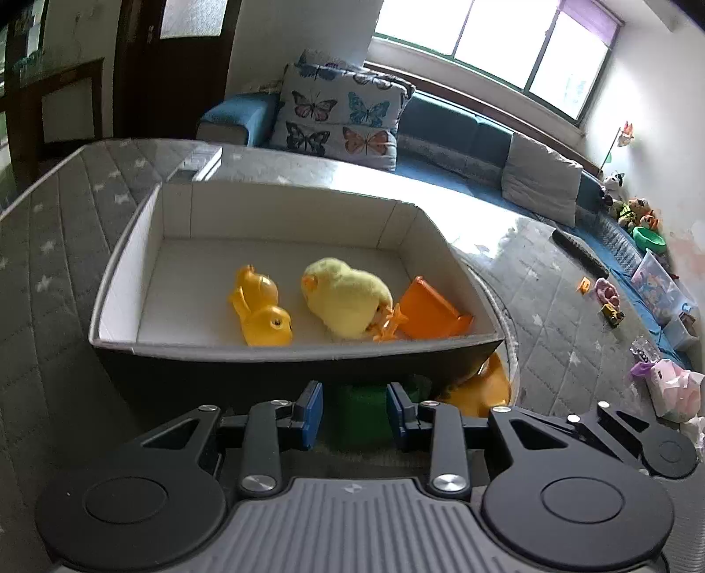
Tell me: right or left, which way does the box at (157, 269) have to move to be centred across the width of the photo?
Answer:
right
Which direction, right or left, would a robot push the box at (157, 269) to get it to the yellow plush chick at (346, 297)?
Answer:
right
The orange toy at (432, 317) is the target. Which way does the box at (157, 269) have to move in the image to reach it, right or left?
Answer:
right
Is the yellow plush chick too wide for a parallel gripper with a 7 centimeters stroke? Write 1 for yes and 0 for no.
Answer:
0
